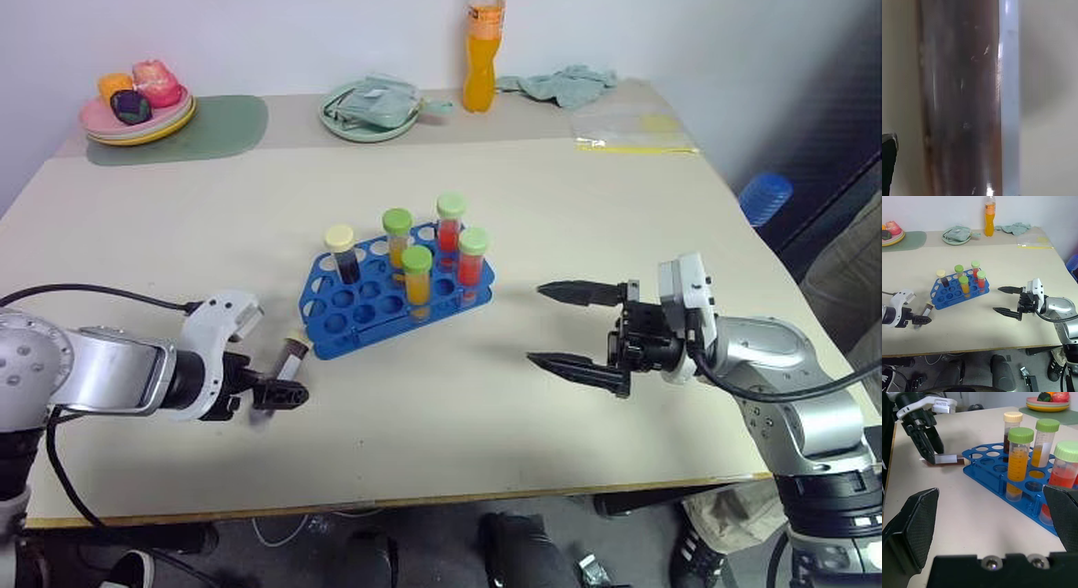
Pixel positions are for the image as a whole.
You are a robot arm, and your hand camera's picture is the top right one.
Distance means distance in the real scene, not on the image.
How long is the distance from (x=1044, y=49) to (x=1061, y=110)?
0.076ft

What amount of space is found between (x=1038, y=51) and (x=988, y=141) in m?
0.043

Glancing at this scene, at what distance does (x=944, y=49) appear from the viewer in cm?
9.4

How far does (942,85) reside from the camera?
0.096 metres

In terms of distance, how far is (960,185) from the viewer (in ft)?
0.328

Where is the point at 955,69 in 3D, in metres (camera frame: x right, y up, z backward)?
(-0.006, 0.007, -0.094)

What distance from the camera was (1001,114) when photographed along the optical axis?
0.098m

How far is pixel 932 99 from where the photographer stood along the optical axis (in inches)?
3.87

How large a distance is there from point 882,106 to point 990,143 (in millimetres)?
37

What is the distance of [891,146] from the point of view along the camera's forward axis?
97 mm

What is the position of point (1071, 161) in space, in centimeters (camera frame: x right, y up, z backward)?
(3.4, -2.4, -13.2)

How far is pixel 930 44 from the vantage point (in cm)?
9.6

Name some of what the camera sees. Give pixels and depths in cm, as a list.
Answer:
- loose test tube [967, 103]: 9.5 cm

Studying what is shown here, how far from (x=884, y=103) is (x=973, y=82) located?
33 millimetres

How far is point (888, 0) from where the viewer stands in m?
0.108
